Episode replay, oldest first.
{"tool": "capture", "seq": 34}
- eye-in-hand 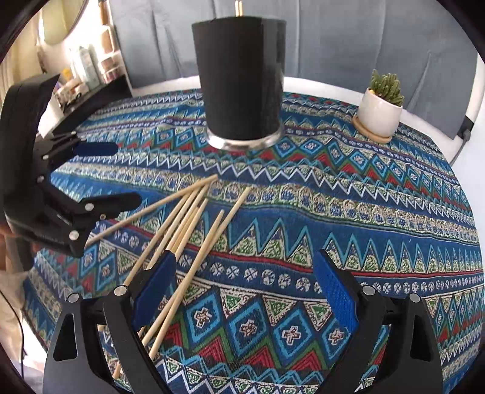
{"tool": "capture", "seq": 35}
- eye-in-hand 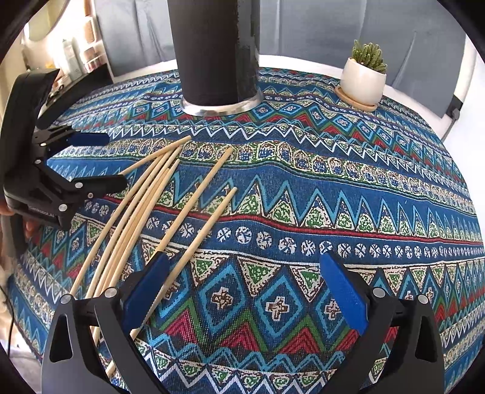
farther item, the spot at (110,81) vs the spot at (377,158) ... The spot at (110,81)
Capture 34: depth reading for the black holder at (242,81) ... 16.3 cm
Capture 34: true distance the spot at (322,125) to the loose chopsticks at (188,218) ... 24.4 cm
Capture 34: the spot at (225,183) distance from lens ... 19.9 cm
